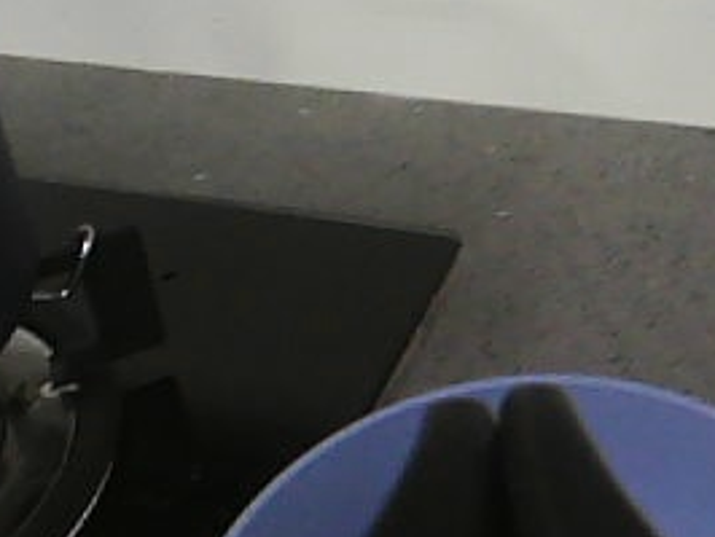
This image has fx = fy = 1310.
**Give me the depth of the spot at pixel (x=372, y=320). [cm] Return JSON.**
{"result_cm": 46.8}

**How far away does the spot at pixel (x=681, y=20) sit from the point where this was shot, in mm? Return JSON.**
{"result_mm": 517}

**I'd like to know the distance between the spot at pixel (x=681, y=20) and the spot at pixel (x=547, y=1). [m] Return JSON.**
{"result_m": 0.057}

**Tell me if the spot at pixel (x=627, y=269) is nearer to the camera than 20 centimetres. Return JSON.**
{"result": false}

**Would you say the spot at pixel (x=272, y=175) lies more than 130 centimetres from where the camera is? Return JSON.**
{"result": false}

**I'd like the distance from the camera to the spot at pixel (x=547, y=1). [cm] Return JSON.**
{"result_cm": 53.5}

